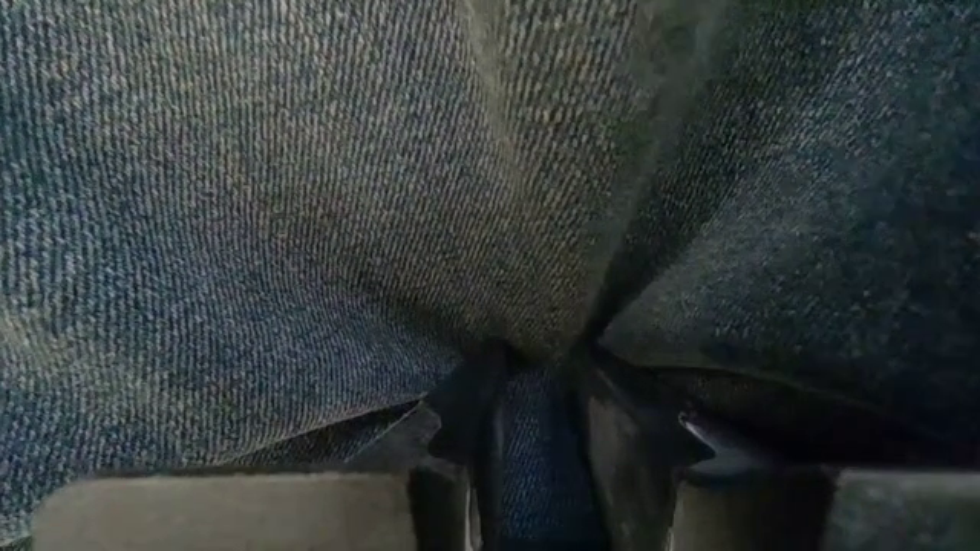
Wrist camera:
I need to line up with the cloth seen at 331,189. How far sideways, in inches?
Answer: Left 1.6 inches
